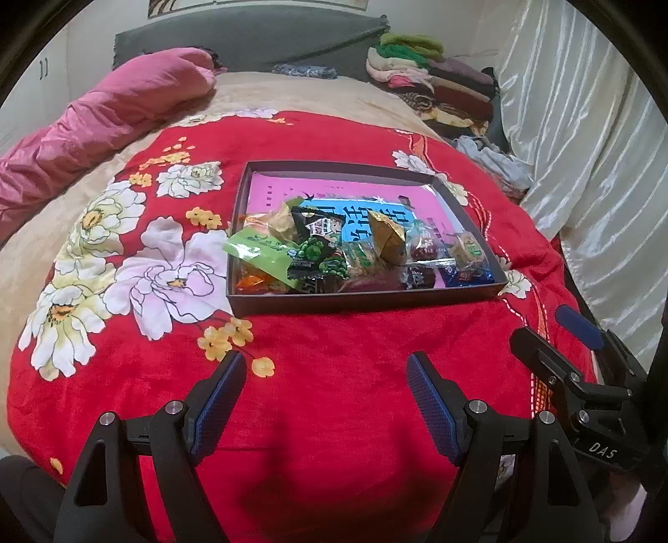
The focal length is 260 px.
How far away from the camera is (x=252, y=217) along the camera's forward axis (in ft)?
0.819

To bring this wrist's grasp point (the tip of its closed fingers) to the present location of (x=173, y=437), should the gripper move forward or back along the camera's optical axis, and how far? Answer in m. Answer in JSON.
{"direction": "back", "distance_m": 0.073}

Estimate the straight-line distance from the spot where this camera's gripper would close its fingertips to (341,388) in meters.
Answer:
0.074

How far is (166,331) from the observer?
17.6 cm

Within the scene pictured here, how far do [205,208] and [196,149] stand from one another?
219mm

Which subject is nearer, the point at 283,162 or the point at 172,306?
the point at 172,306

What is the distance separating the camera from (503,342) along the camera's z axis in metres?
0.234

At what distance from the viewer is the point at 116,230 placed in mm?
226

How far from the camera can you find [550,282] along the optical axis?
330 millimetres

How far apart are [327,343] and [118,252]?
0.858 feet

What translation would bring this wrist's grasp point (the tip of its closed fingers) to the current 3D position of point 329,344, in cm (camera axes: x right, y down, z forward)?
(0.0, 1.3, 7.5)

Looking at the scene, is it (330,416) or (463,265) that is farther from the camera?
(463,265)

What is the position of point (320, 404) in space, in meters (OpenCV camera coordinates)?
(-0.006, 0.088, 0.178)

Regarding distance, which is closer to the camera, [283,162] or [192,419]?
[192,419]

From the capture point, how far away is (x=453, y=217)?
0.343m

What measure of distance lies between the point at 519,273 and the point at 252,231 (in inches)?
14.95

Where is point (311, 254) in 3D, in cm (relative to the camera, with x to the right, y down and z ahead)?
(-1.4, -2.5, 20.3)

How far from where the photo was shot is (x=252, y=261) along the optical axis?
210mm

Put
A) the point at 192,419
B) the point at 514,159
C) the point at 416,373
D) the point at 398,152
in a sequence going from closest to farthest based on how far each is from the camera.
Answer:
the point at 192,419 → the point at 416,373 → the point at 398,152 → the point at 514,159

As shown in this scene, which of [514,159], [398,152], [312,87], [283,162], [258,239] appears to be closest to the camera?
[258,239]

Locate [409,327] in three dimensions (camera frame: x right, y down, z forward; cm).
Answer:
(7.4, 3.8, 22.5)

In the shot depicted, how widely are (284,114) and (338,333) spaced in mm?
587

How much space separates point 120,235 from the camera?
22.2 cm

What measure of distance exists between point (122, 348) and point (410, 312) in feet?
0.873

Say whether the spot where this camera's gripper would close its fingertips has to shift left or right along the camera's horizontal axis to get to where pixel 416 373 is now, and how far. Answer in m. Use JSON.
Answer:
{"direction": "right", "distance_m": 0.038}

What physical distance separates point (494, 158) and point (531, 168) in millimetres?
315

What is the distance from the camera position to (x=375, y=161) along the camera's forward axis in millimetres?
437
